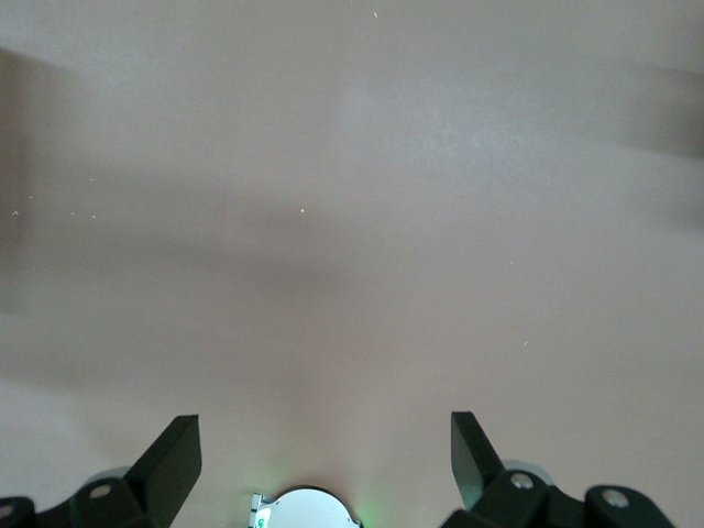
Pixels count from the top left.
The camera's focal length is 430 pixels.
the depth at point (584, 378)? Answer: About 650 mm.
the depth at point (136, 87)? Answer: About 587 mm.
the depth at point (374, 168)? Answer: About 594 mm.
